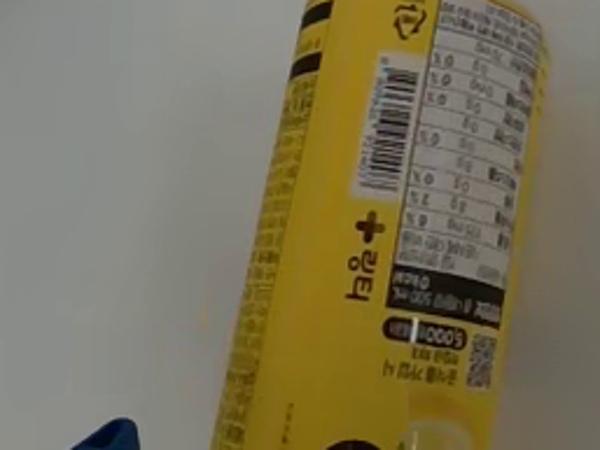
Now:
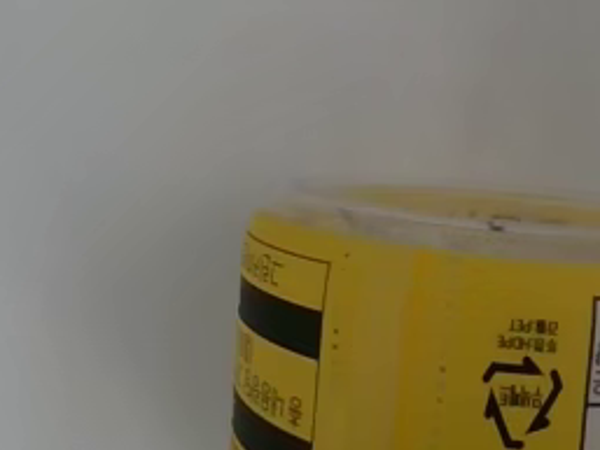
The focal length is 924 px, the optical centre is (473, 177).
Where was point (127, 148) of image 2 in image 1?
[273, 32]
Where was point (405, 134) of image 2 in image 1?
hidden
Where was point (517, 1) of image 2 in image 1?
out of view
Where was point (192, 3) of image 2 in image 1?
out of view
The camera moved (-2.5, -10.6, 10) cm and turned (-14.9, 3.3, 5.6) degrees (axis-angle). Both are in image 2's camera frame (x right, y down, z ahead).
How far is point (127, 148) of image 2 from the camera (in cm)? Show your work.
Same point in image 1: (273, 32)
Lens distortion: small
Corrected for the turn = (273, 32) rotated by (14.9, -3.3, -5.6) degrees = (171, -209)
Parallax in y = -209 − 148 = -357 px
Pixels from centre = -209 − 177 = -386 px
Depth = (focal length × move down − pixels from centre × move ahead) / parallax = (924 × (-10.6) − (-386) × 10) / (-357) = (-9794.4 − (-3860)) / (-357) = -5934.4 / (-357) = 16.6 cm
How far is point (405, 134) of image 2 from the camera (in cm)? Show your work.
Same point in image 1: hidden, so can't triangulate
Depth by eye ≈ 15.4 cm
